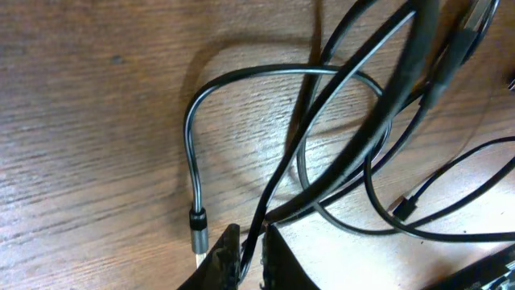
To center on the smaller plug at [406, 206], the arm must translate right.
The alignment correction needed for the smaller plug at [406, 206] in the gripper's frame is 116 mm right and 59 mm down.
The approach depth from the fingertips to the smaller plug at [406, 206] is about 90 mm.
